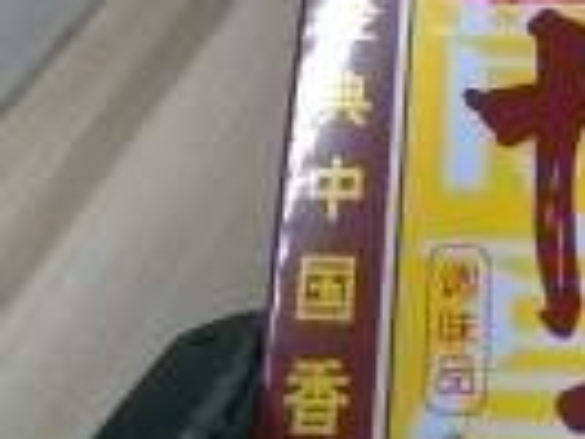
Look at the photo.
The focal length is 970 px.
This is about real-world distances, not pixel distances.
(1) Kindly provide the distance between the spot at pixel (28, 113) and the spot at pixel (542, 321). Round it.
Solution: Looks like 19 cm.
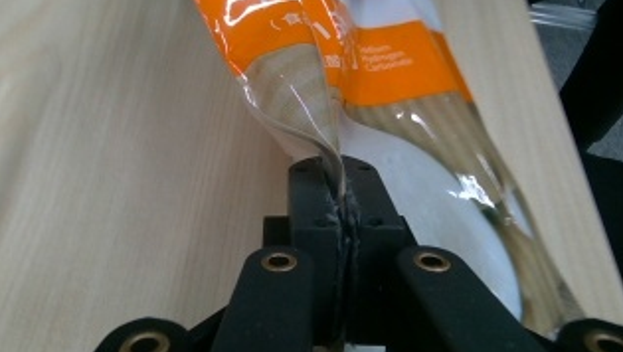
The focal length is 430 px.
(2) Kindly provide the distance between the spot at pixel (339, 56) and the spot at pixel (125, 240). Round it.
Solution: Looks like 9 cm.
